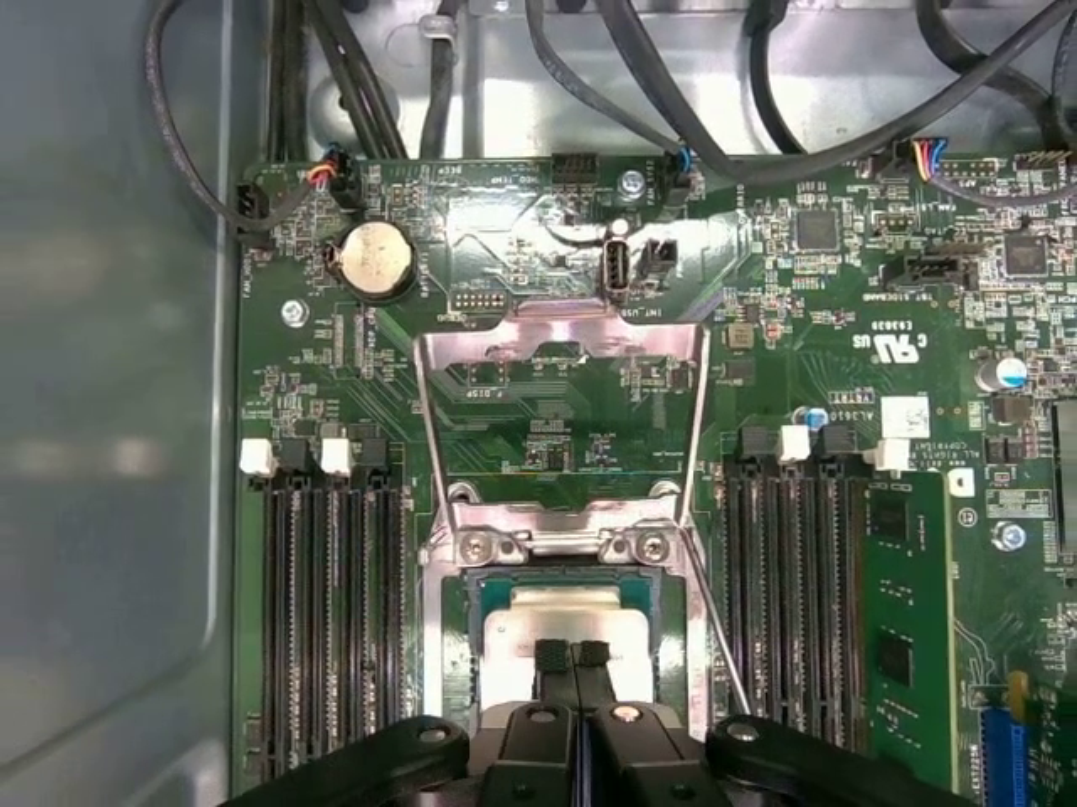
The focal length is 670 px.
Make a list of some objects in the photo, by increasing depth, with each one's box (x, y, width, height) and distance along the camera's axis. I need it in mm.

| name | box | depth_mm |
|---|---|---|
| black cable | [597, 0, 480, 185] | 134 |
| black cable | [525, 0, 157, 153] | 138 |
| blue connector | [981, 708, 47, 99] | 170 |
| black RAM slot | [838, 479, 29, 273] | 175 |
| black cable | [915, 0, 150, 150] | 176 |
| black RAM slot | [340, 489, 27, 254] | 177 |
| black RAM slot | [757, 474, 31, 249] | 177 |
| black RAM slot | [271, 489, 20, 288] | 177 |
| black RAM slot | [306, 479, 26, 279] | 179 |
| black RAM slot | [365, 476, 39, 252] | 179 |
| black cable | [929, 175, 148, 33] | 181 |
| green motherboard | [234, 155, 843, 652] | 183 |
| black cable | [745, 0, 61, 155] | 192 |
| black cable | [306, 0, 81, 160] | 200 |
| black cable | [310, 0, 97, 160] | 201 |
| black cable | [419, 0, 40, 160] | 201 |
| black cable | [278, 0, 30, 161] | 203 |
| black cable | [266, 0, 22, 163] | 205 |

